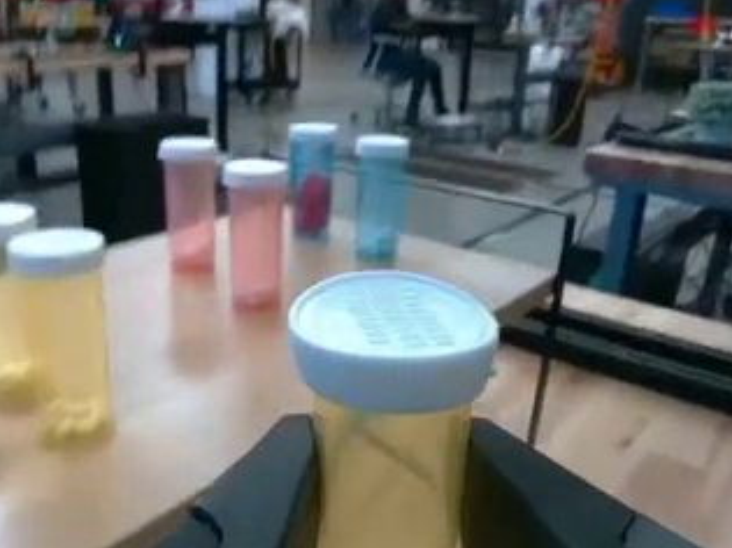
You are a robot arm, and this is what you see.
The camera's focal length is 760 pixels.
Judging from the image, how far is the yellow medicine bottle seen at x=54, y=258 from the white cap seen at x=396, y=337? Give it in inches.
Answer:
approximately 5.6 inches
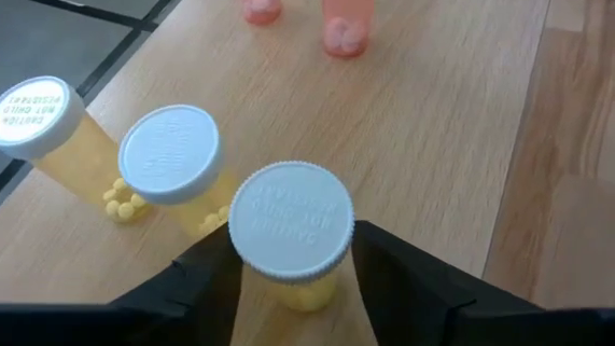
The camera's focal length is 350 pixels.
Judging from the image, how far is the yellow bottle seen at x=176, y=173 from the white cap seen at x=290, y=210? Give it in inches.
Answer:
approximately 1.1 inches
